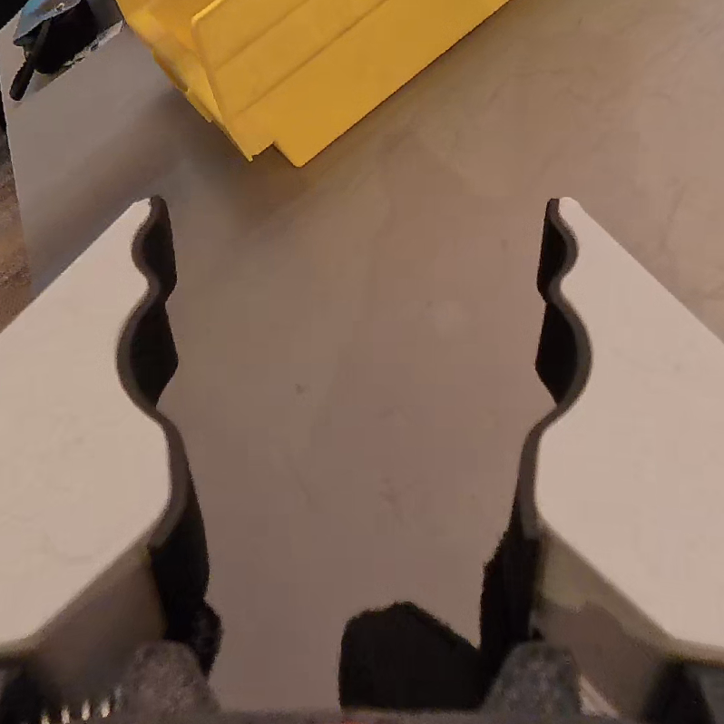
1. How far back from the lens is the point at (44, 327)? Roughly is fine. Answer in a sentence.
The distance between the lens and the point at (44, 327) is 10 cm.
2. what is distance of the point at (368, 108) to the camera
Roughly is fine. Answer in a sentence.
From the viewpoint of this photo, the point at (368, 108) is 37 cm away.
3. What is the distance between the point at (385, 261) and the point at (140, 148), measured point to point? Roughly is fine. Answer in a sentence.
A string stretched from the point at (385, 261) to the point at (140, 148) would measure 24 cm.
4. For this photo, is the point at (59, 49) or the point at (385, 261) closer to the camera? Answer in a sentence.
When the point at (59, 49) and the point at (385, 261) are compared by distance to the camera, the closer is the point at (385, 261).
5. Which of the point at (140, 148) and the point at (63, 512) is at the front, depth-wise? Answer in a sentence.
Of the point at (63, 512) and the point at (140, 148), the one nearer the lens is the point at (63, 512).
